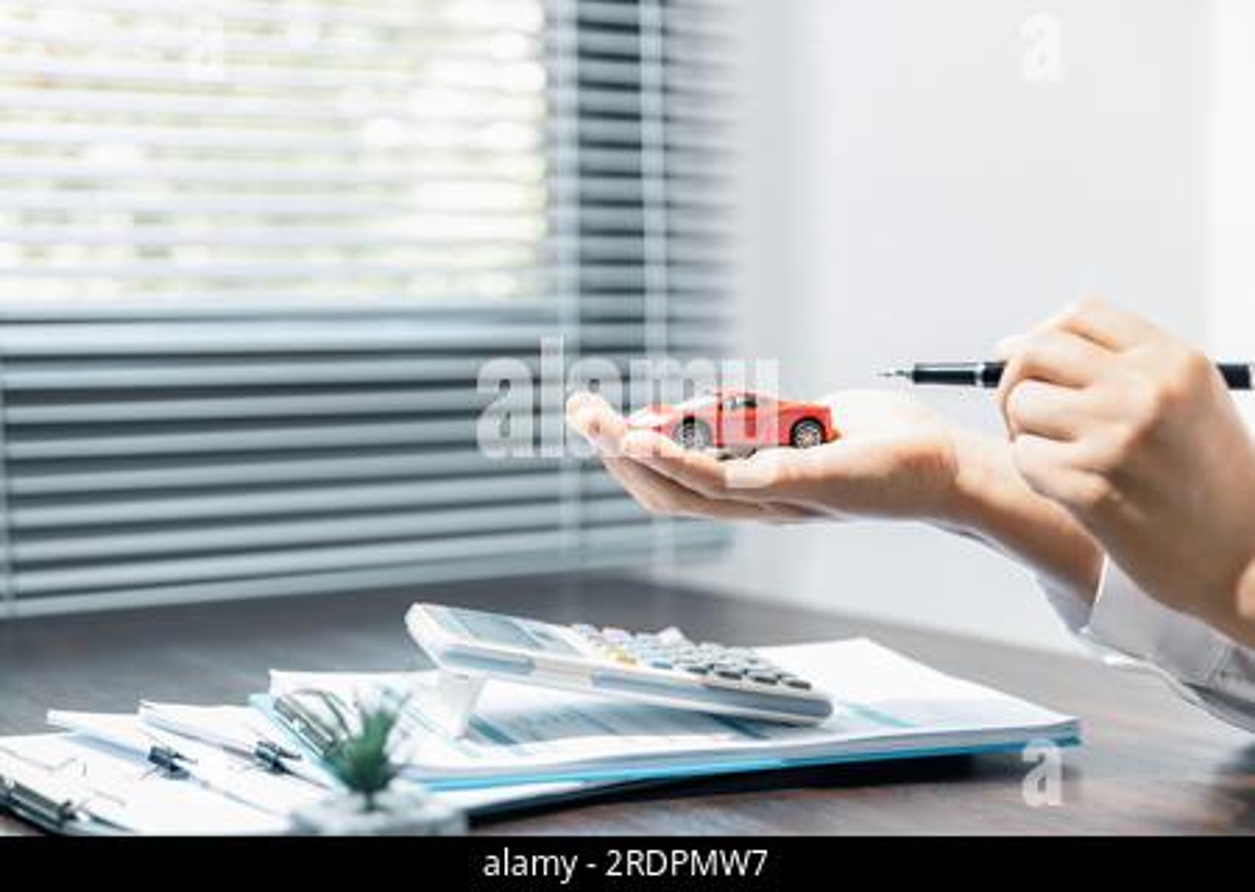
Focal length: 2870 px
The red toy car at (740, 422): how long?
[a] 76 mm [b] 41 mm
a
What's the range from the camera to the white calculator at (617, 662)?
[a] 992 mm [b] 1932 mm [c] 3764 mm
a
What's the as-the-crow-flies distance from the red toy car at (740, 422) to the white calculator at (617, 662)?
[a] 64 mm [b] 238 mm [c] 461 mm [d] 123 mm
d
